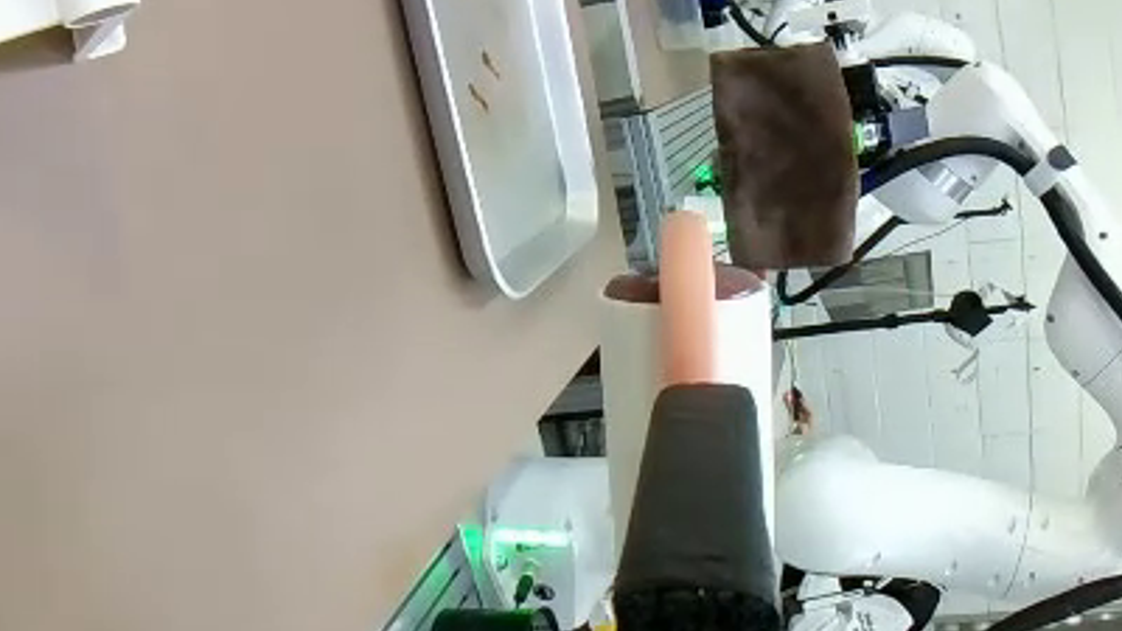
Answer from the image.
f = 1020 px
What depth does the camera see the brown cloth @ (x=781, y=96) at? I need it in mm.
689mm
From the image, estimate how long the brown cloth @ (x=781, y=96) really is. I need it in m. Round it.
0.16m
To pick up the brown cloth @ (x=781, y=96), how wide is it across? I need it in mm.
98mm
